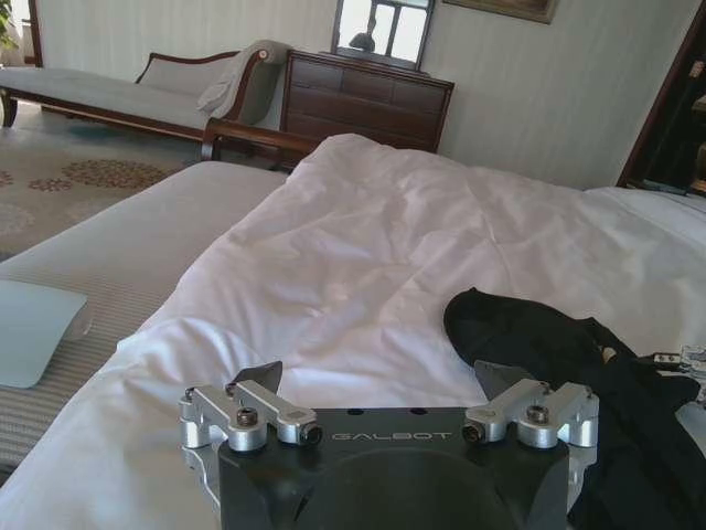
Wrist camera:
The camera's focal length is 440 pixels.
Is the spot at [44, 43] more remote from the camera than the spot at [333, 192]?

yes

What's the depth to the spot at [332, 94]? Give it in m.

2.98

From the camera, how far is the spot at [605, 177]? Give it in m.

3.48

Find the depth of the spot at [181, 53]. Give it in m.

3.37

Estimate the distance between the camera and the spot at [564, 230]. Give it in m.

1.07

What's the depth of the spot at [680, 187] in this frame? Give it in m.

3.23

